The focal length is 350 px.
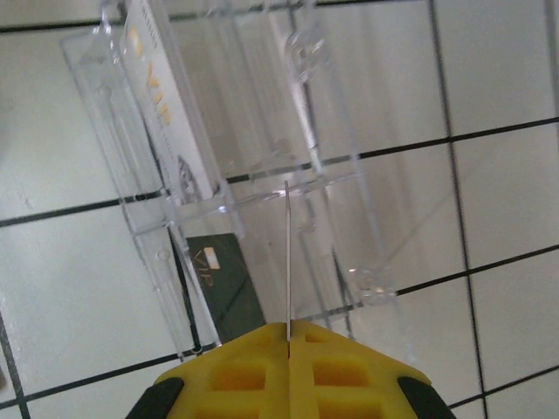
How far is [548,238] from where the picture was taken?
270mm

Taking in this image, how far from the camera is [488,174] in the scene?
0.253 m

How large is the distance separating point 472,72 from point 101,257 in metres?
0.277

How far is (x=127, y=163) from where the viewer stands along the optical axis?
0.198 meters

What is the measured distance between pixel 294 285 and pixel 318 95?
123 millimetres

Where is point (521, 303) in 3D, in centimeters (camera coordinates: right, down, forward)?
(19.1, 7.1, 26.8)

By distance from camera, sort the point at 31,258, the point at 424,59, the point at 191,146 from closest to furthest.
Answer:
1. the point at 191,146
2. the point at 31,258
3. the point at 424,59

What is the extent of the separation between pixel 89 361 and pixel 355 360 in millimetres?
191

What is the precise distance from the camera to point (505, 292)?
264 millimetres

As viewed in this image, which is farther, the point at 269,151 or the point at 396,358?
the point at 396,358

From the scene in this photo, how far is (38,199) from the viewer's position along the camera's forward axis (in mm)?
189

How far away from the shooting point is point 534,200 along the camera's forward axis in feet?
0.868

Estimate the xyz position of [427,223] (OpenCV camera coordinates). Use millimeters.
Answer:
(105, 7, 245)

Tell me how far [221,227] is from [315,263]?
0.066m

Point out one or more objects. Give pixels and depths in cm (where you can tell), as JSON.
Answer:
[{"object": "whitish-silver card", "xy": [167, 113], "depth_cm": 14.3}, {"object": "black card", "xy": [225, 283]}, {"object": "thin card", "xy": [286, 253]}, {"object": "clear plastic tray", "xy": [333, 174]}]

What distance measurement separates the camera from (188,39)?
0.201 meters

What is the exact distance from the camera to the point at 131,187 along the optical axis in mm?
199

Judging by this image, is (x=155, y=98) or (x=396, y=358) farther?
(x=396, y=358)
